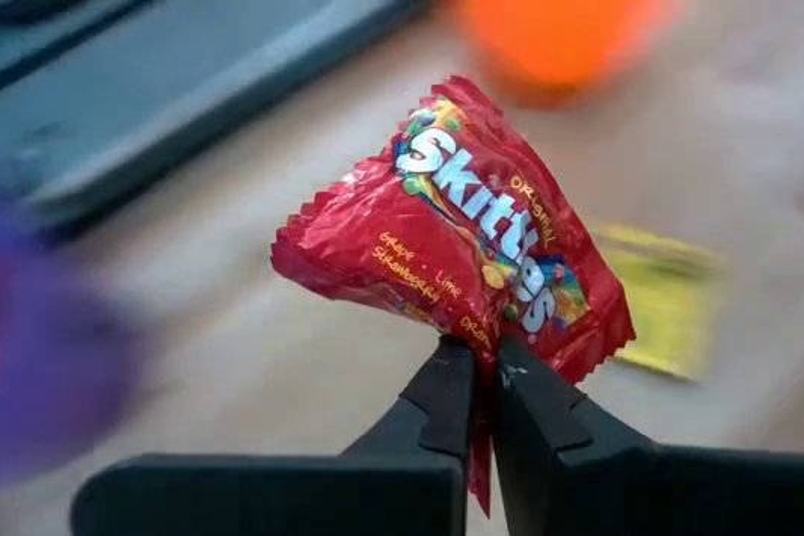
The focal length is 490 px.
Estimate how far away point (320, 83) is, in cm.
32.5
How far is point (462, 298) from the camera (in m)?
0.097
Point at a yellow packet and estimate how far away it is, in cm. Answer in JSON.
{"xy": [664, 269], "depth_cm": 27.1}
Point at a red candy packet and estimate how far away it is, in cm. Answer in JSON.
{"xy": [442, 239], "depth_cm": 10.2}
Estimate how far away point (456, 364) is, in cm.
8.7
